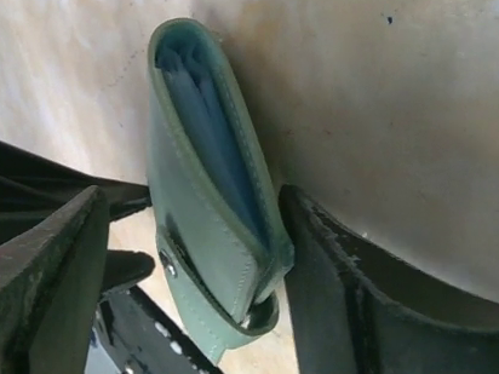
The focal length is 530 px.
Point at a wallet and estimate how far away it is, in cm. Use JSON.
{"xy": [223, 237], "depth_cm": 12.9}
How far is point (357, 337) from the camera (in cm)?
7.2
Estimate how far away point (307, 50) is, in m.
0.128
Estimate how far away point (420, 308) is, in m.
0.069
